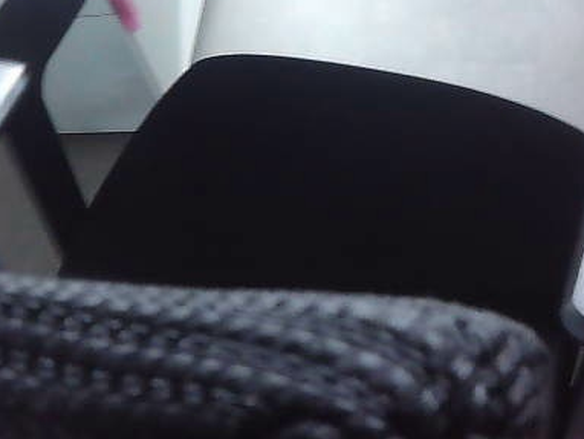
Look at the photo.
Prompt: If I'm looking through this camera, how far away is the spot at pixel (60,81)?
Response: 122.3 centimeters

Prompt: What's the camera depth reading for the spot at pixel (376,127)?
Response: 69.9 centimeters

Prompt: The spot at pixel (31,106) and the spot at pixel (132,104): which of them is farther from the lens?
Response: The spot at pixel (132,104)

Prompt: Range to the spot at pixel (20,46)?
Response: 63.8 centimeters

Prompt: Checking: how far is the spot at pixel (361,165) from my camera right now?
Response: 70.7 centimeters

